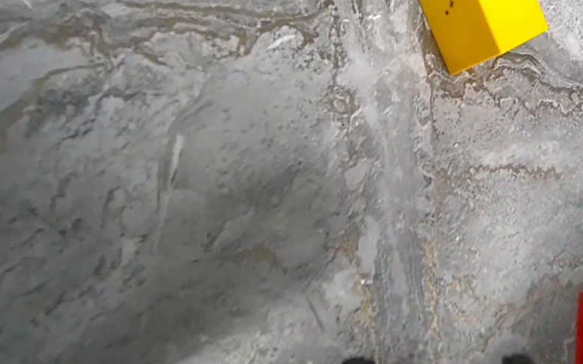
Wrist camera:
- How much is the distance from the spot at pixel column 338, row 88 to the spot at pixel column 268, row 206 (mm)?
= 45
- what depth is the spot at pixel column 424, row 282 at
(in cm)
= 18.4
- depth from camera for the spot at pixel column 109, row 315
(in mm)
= 151
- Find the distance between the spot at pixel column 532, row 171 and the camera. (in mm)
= 209
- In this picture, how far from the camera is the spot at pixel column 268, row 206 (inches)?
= 6.6
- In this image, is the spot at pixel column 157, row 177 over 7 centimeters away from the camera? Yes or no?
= Yes
